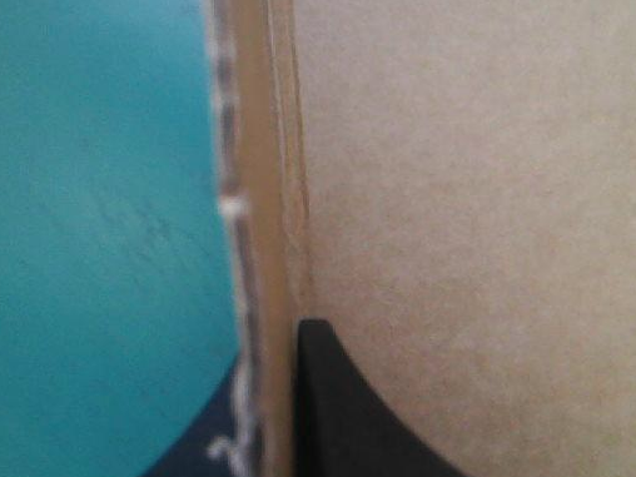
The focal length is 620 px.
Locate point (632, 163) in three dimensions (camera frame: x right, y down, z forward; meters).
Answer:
(0.104, -0.025, 0.211)

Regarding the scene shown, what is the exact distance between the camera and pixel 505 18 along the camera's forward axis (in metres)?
0.220

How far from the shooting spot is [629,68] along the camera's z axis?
0.685 feet

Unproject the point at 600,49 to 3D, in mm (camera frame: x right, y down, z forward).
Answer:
(94, -63, 211)

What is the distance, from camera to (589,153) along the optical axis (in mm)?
215

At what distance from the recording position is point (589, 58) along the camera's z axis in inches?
8.36

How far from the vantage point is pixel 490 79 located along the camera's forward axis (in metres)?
0.222

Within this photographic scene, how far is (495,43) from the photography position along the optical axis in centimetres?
22.1

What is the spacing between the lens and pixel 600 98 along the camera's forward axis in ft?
0.697

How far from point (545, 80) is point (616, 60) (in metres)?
0.022

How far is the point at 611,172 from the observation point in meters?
0.214

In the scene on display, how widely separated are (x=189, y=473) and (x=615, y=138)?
191 millimetres

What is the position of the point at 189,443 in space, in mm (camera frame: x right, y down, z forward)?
(-16, 26, 79)

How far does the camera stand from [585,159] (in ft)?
0.708

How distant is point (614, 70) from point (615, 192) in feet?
0.132
